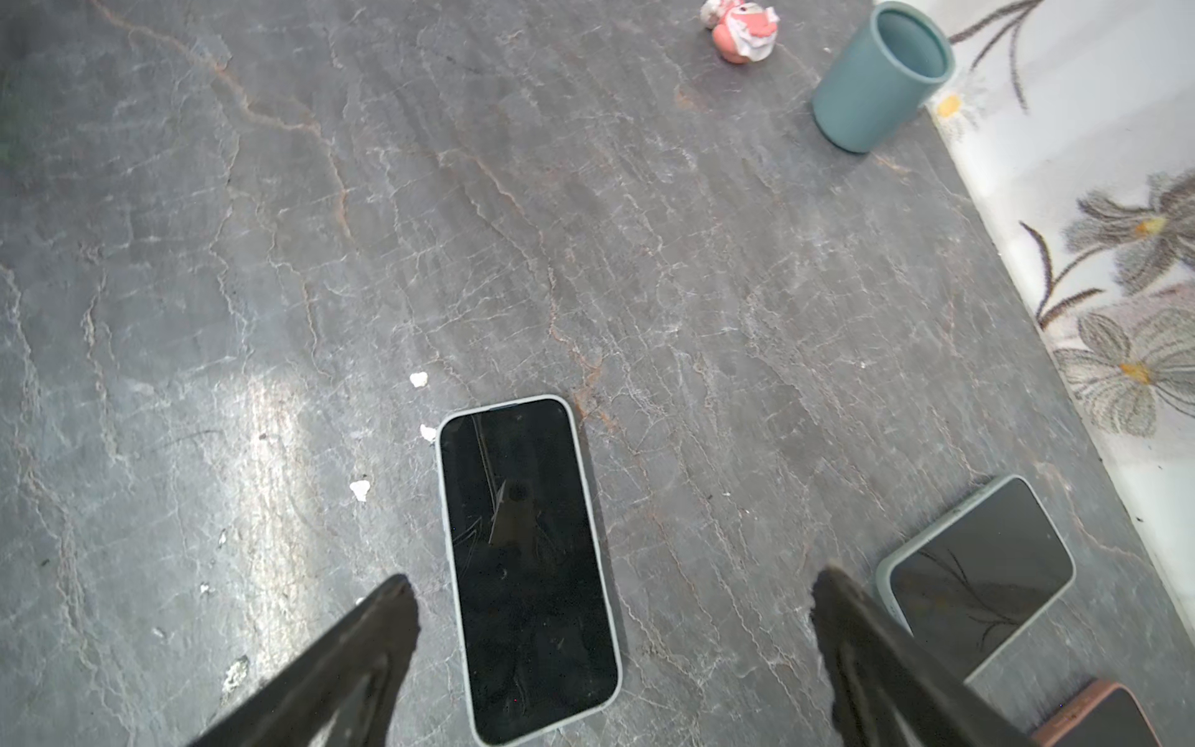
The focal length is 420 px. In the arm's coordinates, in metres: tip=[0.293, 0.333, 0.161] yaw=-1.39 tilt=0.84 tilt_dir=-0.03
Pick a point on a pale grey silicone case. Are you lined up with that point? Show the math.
Pale grey silicone case: at (998, 483)
Where the gripper would land if it went straight down: (546, 555)
Gap right in the picture: about 0.318 m
Gap up in the picture: about 0.038 m
Picture right, in the arm's axes = (cos(yaw), sin(yaw)) = (cos(-1.39), sin(-1.39)) = (0.180, -0.984)
Picture up, in the arm's axes = (-sin(yaw), cos(yaw)) = (0.984, 0.180)
Move = gap right * picture right + gap up * picture up = 0.318 * (0.180, -0.984) + 0.038 * (0.984, 0.180) = (0.095, -0.306) m
Goal = tip + move = (0.293, 0.333) + (0.095, -0.306) = (0.388, 0.027) m
Length of the move = sqrt(0.095^2 + (-0.306)^2) = 0.320 m
Lined up (within 0.02 m)? 0.320 >= 0.02, so no
